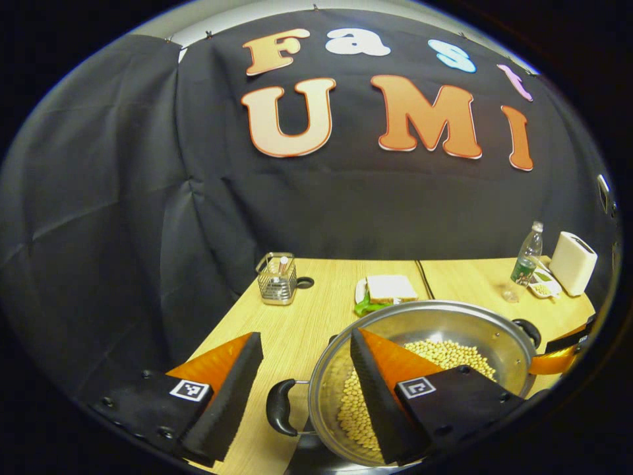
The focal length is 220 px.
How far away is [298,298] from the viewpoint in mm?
451

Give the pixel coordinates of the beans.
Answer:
[444, 357]

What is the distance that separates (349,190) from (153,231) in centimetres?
57.0

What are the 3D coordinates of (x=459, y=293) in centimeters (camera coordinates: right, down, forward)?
(38.4, 16.5, 44.0)

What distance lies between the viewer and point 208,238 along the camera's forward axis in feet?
2.095

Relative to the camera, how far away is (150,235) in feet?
1.456

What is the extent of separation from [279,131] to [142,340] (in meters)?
0.774

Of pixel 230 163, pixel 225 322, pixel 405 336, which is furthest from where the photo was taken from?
pixel 230 163

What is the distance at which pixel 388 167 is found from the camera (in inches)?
19.71

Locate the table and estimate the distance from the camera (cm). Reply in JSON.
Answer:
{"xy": [299, 316], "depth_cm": 38.9}

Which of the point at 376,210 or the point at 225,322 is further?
the point at 376,210

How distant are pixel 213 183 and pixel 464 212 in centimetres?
78.8

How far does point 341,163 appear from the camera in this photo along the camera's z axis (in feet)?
1.710

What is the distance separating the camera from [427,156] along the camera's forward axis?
1.511ft

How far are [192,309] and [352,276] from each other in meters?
0.518

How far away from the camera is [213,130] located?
20.45 inches

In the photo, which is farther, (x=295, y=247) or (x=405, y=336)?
(x=295, y=247)

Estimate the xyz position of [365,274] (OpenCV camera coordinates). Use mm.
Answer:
(137, 115, 560)

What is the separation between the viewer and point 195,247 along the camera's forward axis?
0.594 metres
